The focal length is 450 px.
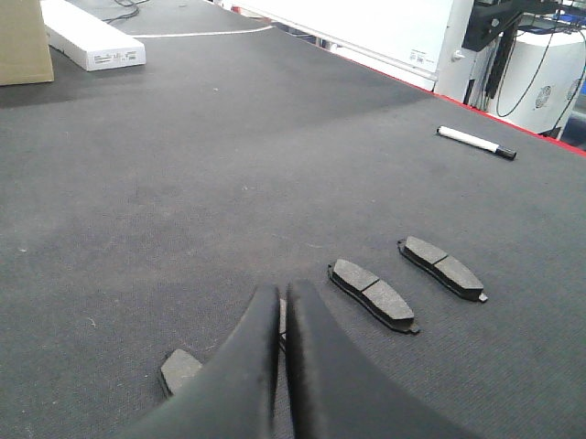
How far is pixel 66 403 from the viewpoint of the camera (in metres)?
0.342

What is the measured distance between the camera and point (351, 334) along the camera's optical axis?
0.422 meters

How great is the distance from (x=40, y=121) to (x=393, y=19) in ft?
2.817

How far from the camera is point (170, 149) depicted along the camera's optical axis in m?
0.712

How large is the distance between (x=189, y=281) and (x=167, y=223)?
4.22 inches

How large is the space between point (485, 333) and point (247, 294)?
23.3 cm

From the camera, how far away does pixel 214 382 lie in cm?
7.8

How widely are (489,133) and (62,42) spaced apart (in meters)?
0.960

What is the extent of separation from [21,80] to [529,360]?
3.112 ft

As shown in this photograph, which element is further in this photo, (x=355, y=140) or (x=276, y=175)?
(x=355, y=140)

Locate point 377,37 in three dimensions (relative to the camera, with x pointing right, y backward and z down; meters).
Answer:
(0.255, -1.217, -0.435)

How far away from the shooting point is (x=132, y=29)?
135.9 cm

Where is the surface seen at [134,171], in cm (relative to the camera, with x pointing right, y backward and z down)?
(-21.0, -64.2, -3.9)

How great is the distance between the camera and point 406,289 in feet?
1.580

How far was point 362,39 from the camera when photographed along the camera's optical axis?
4.166ft

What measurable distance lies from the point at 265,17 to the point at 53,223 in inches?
52.53

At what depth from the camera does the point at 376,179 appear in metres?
0.685

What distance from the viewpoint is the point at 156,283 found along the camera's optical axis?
45.6 centimetres

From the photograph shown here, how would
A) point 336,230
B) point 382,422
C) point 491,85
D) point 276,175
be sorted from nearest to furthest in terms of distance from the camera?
point 382,422
point 336,230
point 276,175
point 491,85

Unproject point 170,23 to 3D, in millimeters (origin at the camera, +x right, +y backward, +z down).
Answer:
(-362, -1476, -571)

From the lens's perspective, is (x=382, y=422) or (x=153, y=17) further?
(x=153, y=17)

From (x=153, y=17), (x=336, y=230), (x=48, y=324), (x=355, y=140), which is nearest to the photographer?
(x=48, y=324)
